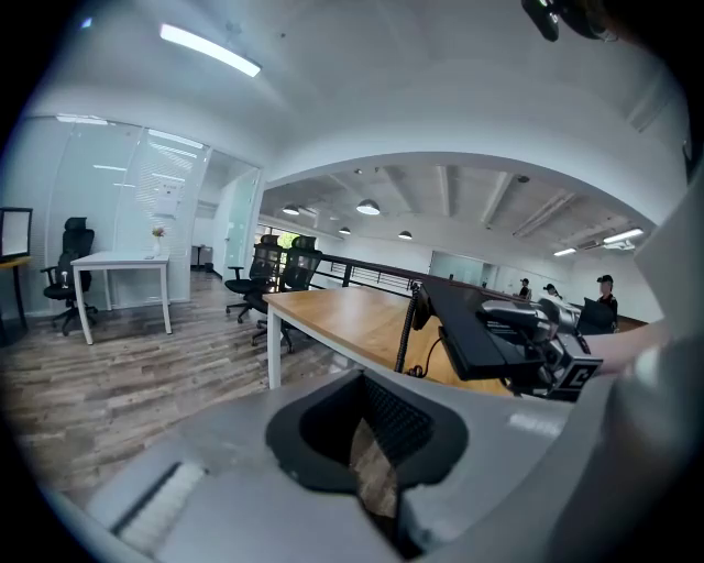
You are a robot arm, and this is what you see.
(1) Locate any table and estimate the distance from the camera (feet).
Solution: (352, 315), 2.5 feet
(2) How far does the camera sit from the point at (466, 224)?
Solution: 16.0 feet
